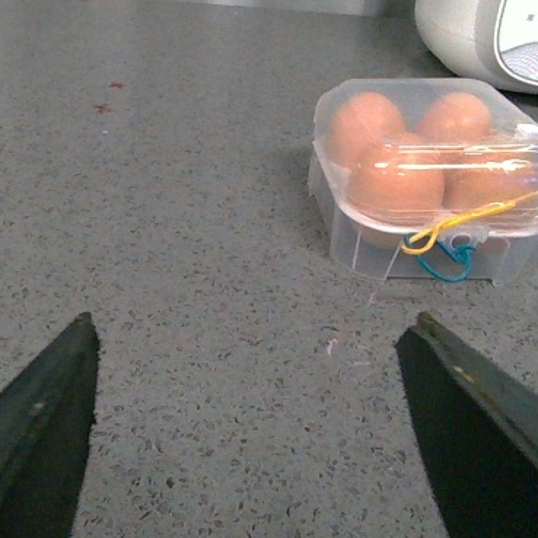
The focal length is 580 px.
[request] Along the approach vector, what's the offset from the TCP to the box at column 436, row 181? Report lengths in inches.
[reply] The approach depth from the fingertips to the box at column 436, row 181 is about 5.8 in.
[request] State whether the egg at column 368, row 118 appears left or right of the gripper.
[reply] In this image, the egg at column 368, row 118 sits on the gripper's right.
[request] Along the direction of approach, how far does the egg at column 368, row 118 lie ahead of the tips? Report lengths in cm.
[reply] Along the gripper's pointing direction, the egg at column 368, row 118 lies ahead of the fingertips by 19.7 cm.
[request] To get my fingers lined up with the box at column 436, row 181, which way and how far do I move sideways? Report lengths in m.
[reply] Lining my fingers up with the box at column 436, row 181 takes a sideways move of 0.096 m right.
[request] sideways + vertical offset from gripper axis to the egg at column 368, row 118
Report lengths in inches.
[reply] The in-plane displacement from the gripper axis to the egg at column 368, row 118 amounts to 3.1 in right and 1.4 in down.
